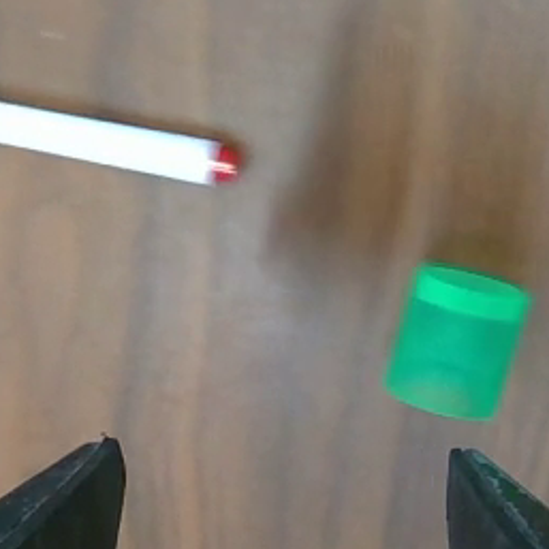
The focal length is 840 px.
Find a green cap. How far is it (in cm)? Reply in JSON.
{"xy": [456, 340], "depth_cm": 18.2}
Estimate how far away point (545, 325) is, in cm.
19.4
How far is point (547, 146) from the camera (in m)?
0.178
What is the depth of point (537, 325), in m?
0.194
